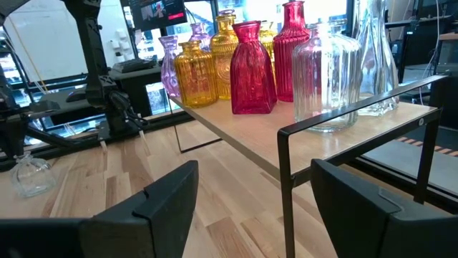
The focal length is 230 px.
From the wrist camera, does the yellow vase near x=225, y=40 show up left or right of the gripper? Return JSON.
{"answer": "left"}
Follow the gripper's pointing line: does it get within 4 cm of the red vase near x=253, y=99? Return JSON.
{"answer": true}
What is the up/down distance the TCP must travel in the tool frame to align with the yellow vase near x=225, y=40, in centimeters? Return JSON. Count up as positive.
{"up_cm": 5.9}
